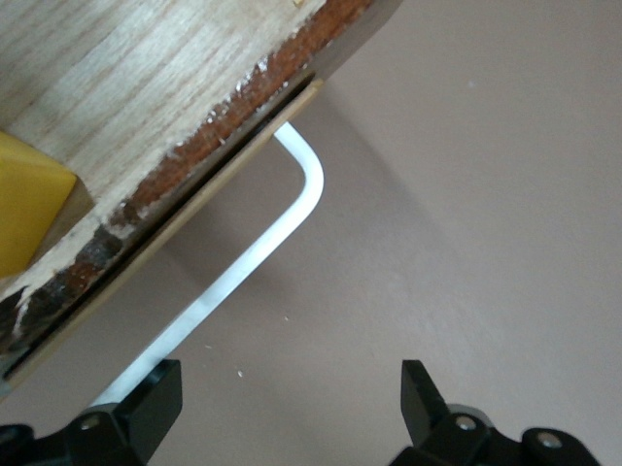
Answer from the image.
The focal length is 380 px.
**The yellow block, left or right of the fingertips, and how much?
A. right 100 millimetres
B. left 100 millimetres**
B

